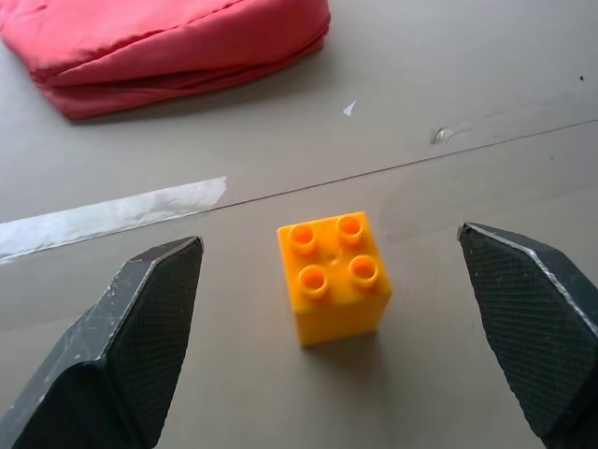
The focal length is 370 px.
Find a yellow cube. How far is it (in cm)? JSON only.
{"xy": [333, 276], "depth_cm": 12.0}
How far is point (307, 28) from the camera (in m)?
0.237
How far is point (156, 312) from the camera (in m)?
0.070
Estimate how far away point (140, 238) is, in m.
0.177
